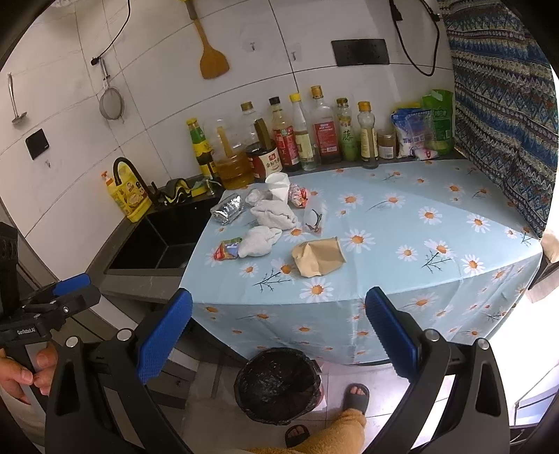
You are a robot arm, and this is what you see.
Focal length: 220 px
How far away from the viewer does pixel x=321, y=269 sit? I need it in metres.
0.357 m or so.
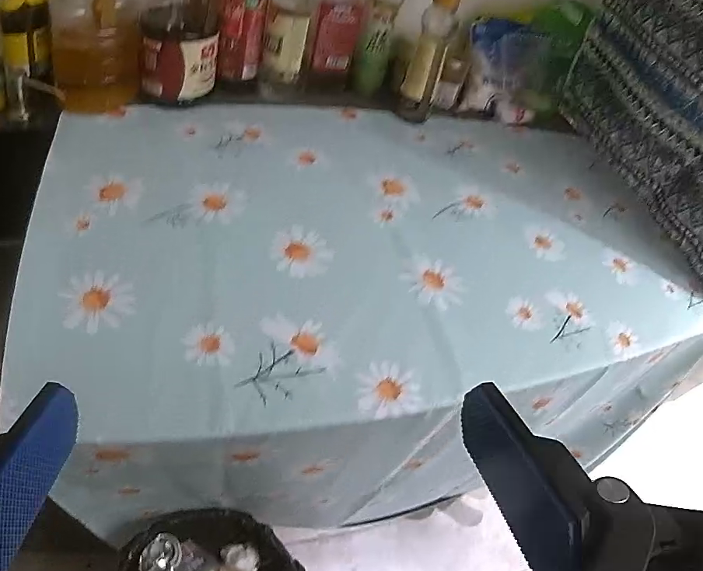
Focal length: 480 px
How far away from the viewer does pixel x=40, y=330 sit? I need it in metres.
0.318 m or so.
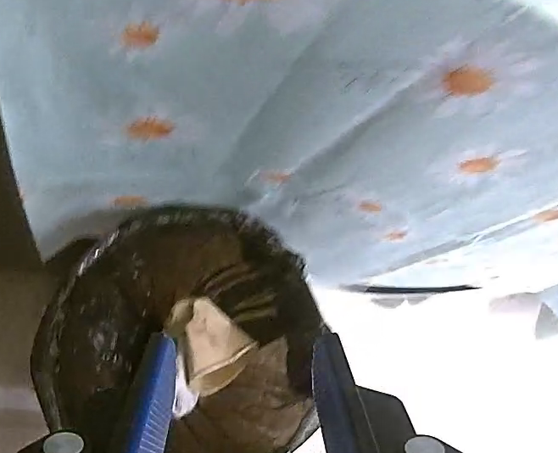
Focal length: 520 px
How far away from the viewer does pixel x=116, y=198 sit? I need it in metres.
0.374 m or so.
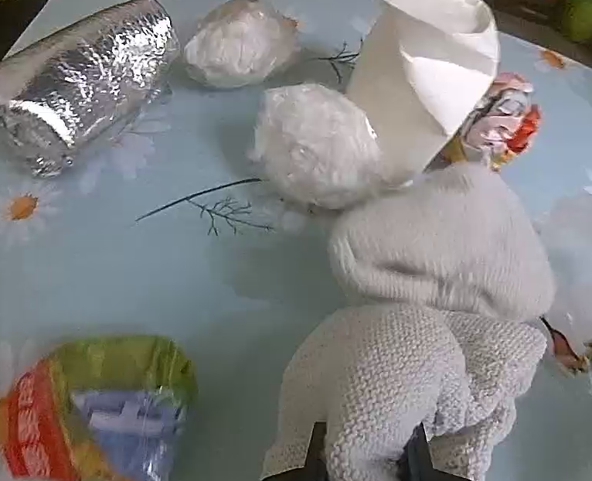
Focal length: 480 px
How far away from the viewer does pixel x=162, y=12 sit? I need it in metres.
0.185 m or so.
